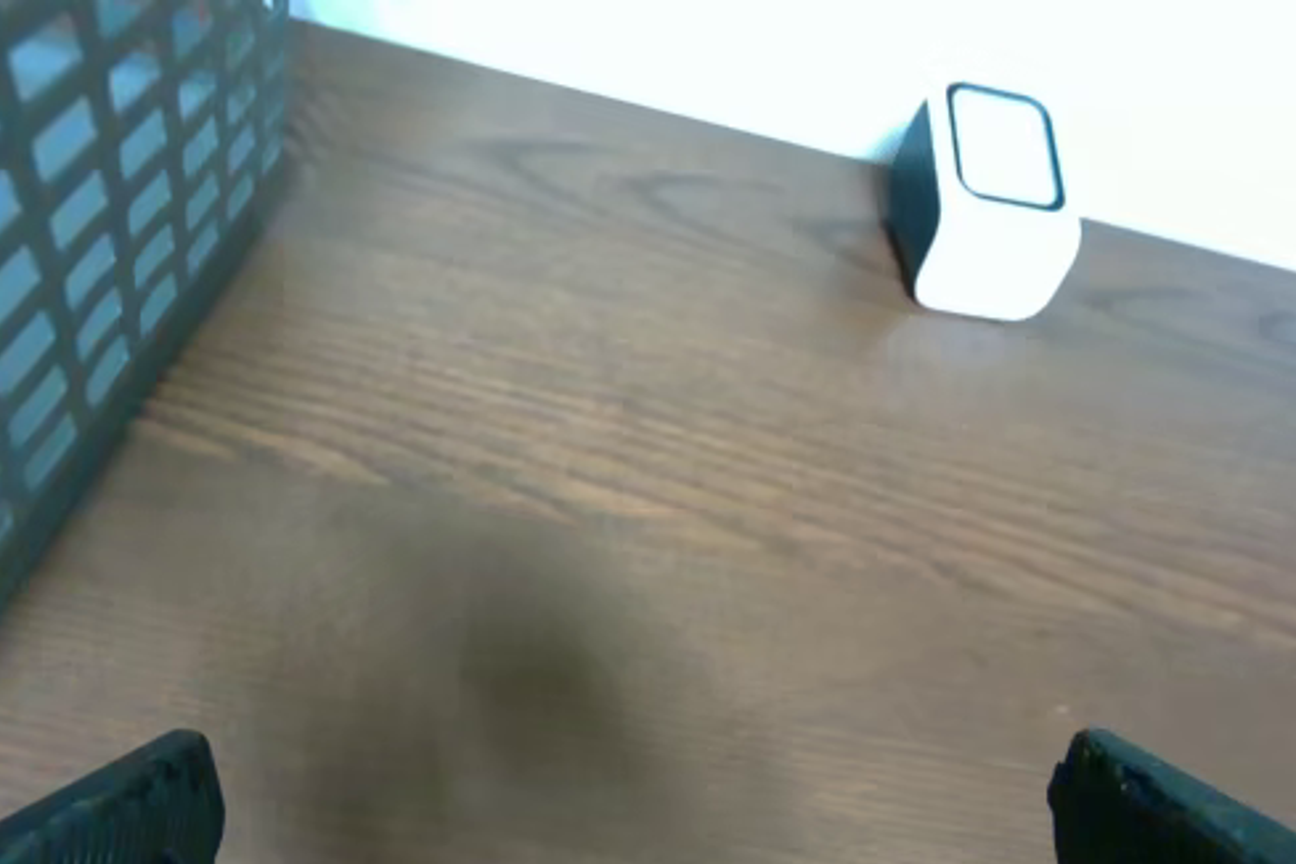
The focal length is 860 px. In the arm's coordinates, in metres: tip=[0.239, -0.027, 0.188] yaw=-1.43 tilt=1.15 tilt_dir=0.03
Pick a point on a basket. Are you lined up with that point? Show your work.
Basket: pixel (30, 141)
Where the gripper would land if lowered straight down: below the picture
Gap right in the picture ≈ -0.141 m
Gap up in the picture ≈ 0.162 m
Picture right, in the arm's axes = (cos(yaw), sin(yaw)) = (cos(-1.43), sin(-1.43)) = (0.140, -0.990)
Picture up, in the arm's axes = (-sin(yaw), cos(yaw)) = (0.990, 0.140)
Move = gap right × picture right + gap up × picture up = -0.141 × (0.140, -0.990) + 0.162 × (0.990, 0.140) = (0.141, 0.162) m
Target = tip + move = (0.239, -0.027) + (0.141, 0.162) = (0.380, 0.135) m
Length of the move = √(0.141² + 0.162²) = 0.215 m
Lined up (within 0.02 m)? 0.215 ≥ 0.02, so no
